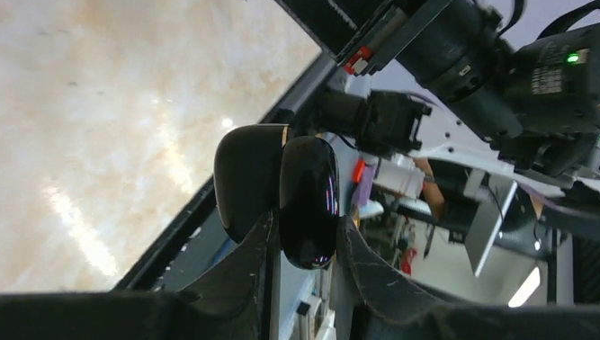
Depth estimate for the spot at (25, 231), please. Answer in cm. Reply in plain English.
The picture puts the spot at (25, 231) at a depth of 20.5 centimetres.
Depth estimate for the spot at (301, 233), please. Answer in cm. Reply in plain English.
The picture puts the spot at (301, 233) at a depth of 13.3 centimetres.
Depth estimate for the spot at (520, 39), please. Answer in cm. Reply in plain English.
The picture puts the spot at (520, 39) at a depth of 67.9 centimetres.
Depth estimate for the spot at (354, 269), please. Answer in cm. Reply in plain English.
The picture puts the spot at (354, 269) at a depth of 9.1 centimetres.
Depth estimate for the spot at (380, 26), please. Answer in cm. Reply in plain English.
The picture puts the spot at (380, 26) at a depth of 23.0 centimetres.
Depth estimate for the spot at (256, 132), please. Answer in cm. Reply in plain English.
The picture puts the spot at (256, 132) at a depth of 14.6 centimetres.
Any idea how far the spot at (520, 39) is from the spot at (25, 231)? Answer in cm. Reply in plain English.
The direct distance between the spot at (520, 39) and the spot at (25, 231) works out to 76.3 centimetres.
What's the distance from my viewpoint to the spot at (95, 93)? Answer in cm. Reply in plain English.
The scene depth at the spot at (95, 93) is 22.1 centimetres.
